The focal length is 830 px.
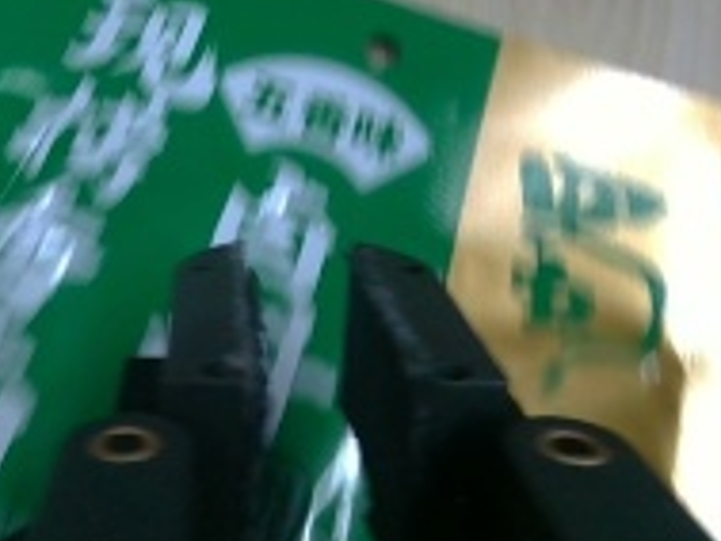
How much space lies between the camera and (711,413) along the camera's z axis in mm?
154

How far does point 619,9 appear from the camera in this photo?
200 millimetres

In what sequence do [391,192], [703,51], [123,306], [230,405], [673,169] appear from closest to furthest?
[230,405] → [123,306] → [391,192] → [673,169] → [703,51]

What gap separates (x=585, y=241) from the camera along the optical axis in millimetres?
160

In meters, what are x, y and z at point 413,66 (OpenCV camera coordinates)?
(0.010, -0.040, 0.167)

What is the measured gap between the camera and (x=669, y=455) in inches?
5.79

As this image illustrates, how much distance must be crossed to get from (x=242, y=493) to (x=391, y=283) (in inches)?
1.25

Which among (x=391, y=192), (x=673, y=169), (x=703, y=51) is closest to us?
(x=391, y=192)

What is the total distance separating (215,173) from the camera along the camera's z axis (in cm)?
14.4

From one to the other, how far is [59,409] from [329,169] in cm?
6.4

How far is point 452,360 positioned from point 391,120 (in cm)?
8.7

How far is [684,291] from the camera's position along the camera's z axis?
0.163 m

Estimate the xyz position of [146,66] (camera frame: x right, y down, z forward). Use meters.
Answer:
(-0.040, -0.038, 0.151)

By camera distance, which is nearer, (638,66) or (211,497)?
(211,497)

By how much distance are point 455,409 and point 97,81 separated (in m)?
0.100

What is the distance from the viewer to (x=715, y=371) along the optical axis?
0.518 feet

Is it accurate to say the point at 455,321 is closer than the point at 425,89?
Yes

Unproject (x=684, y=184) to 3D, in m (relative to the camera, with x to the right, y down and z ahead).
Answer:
(0.062, -0.017, 0.173)

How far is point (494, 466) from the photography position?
3.00 inches

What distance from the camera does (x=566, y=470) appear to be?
7.1 cm

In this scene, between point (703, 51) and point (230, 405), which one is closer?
point (230, 405)
